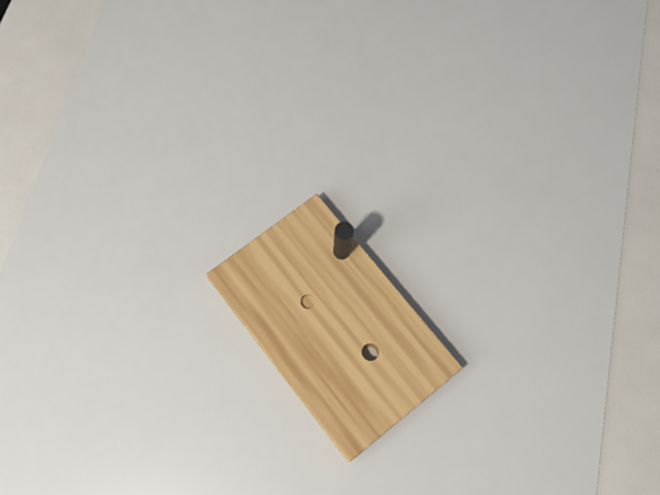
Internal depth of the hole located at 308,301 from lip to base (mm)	3mm
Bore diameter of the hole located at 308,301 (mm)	8mm
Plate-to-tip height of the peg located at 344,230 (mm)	35mm
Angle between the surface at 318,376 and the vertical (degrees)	90°
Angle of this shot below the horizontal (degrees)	73°
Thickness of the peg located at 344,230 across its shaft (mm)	9mm
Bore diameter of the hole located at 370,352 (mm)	9mm
